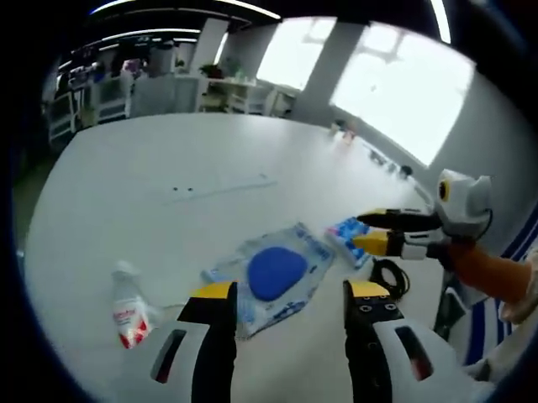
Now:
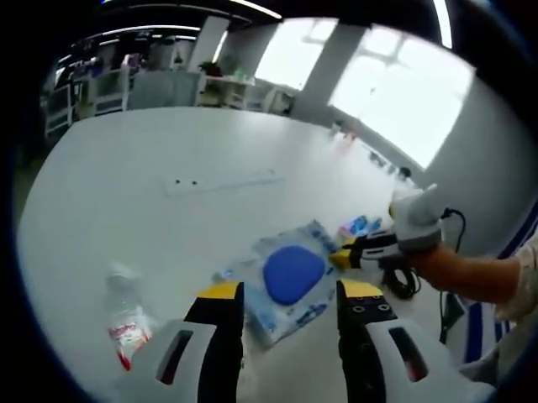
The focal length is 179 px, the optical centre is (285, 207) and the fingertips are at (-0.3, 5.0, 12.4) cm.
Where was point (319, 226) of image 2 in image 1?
[303, 228]
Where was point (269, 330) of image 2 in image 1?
[248, 323]
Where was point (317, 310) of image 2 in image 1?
[295, 307]
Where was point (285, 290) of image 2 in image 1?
[266, 288]
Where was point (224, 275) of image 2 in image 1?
[210, 273]
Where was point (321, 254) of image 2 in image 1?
[304, 255]
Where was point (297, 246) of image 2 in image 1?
[280, 247]
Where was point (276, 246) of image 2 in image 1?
[259, 247]
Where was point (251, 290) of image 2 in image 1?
[238, 288]
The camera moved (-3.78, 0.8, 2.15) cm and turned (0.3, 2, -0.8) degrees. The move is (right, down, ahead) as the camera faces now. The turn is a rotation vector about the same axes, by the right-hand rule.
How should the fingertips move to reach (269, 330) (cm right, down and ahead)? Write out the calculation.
Same point in image 1: (248, 323)
Lens distortion: too large to triangulate
Depth by eye: about 16.4 cm
Right of the camera: about -1.8 cm
Down from the camera: about 13.7 cm
Offset = (right, down, depth) - fingertips = (-1.8, 13.7, 16.4) - (-0.3, 5.0, 12.4) = (-1.5, 8.7, 4.0) cm
Between the fingers? no
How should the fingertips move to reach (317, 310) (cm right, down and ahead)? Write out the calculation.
Same point in image 1: (295, 307)
Lens distortion: too large to triangulate
Depth by eye: about 21.0 cm
Right of the camera: about 4.3 cm
Down from the camera: about 13.9 cm
Offset = (right, down, depth) - fingertips = (4.3, 13.9, 21.0) - (-0.3, 5.0, 12.4) = (4.6, 8.9, 8.6) cm
Between the fingers? no
